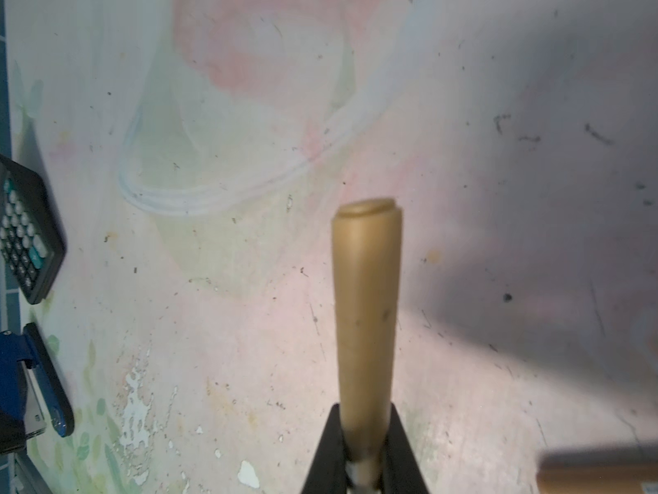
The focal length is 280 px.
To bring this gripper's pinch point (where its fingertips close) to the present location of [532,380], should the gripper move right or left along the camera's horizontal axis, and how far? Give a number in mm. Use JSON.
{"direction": "right", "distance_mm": 68}

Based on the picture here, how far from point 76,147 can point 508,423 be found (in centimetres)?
41.6

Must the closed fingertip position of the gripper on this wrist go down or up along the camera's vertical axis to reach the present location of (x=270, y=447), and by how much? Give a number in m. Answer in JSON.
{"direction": "down", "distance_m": 0.065}

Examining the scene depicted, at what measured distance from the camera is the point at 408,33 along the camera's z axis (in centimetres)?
12.1

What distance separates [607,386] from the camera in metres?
0.084

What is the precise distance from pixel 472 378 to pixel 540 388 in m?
0.024

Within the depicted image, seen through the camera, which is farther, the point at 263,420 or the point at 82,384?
the point at 82,384

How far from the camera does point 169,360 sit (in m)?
0.239

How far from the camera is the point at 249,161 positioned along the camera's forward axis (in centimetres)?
17.8

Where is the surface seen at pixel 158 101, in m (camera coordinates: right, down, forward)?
(-0.125, -0.102, 0.229)

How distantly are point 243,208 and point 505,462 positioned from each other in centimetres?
18.1

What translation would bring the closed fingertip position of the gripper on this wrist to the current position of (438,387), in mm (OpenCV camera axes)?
(39, 4, 25)

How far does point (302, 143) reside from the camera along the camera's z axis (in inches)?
6.09

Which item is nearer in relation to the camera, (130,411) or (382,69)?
(382,69)

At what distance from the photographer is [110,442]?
1.021ft

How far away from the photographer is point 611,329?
8.3cm

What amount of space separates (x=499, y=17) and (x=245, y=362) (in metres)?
0.212

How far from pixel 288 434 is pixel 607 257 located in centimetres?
17.8

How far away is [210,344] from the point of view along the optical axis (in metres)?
0.207

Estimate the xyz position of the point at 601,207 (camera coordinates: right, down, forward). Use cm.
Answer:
(9.2, -1.3, 8.5)

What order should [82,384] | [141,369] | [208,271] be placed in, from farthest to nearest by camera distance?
[82,384] > [141,369] > [208,271]

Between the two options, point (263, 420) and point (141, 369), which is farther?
point (141, 369)

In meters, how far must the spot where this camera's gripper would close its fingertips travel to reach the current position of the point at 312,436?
0.084

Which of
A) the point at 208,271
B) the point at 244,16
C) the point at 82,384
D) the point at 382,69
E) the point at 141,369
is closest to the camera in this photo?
the point at 382,69

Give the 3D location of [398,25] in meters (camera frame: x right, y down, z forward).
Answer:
(0.031, -0.091, 0.123)

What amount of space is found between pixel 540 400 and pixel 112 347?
0.356m

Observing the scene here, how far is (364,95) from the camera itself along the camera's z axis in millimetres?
133
